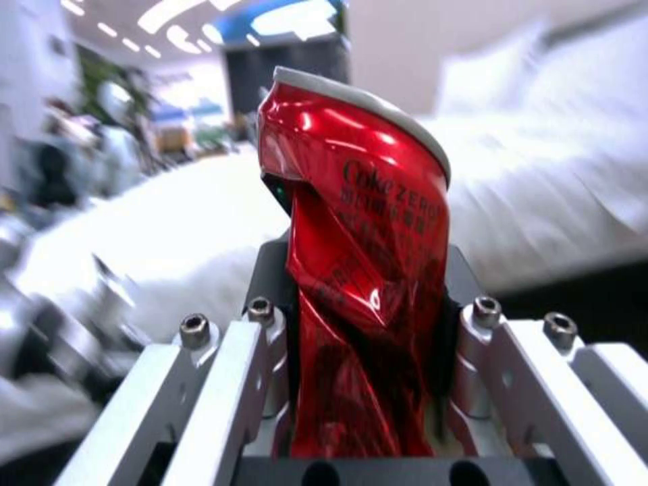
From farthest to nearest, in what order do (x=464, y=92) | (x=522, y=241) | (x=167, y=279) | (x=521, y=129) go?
(x=464, y=92), (x=521, y=129), (x=522, y=241), (x=167, y=279)

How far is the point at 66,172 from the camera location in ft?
7.987

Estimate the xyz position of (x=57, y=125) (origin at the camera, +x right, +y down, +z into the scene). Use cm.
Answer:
(-209.7, -68.5, 252.6)

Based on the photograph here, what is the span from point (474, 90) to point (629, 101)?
74.3 cm

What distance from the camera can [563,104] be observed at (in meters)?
1.114

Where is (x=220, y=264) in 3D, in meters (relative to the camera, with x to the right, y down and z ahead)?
(-0.192, 0.030, 0.592)

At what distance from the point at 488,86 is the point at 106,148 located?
7.356 ft

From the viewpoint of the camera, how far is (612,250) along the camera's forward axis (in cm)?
71.8

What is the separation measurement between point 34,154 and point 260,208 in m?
2.725

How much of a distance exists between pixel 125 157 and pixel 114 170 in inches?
3.61

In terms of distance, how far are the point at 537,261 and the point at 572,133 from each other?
27.9 centimetres

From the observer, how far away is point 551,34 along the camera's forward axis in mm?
1404

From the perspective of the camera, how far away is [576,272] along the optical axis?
73.2 cm

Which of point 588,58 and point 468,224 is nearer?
point 468,224

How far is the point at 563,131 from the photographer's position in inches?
32.27

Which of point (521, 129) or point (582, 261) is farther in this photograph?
point (521, 129)

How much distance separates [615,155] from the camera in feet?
2.279

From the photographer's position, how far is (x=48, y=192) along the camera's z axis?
2427mm

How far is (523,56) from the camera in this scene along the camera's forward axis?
1394 mm

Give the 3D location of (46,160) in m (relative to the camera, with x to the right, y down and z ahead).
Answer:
(-2.081, -0.458, 2.409)

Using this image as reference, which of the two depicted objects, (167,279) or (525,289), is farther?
(525,289)

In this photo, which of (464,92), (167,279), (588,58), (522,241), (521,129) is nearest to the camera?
(167,279)

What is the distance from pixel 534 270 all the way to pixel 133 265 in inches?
31.78
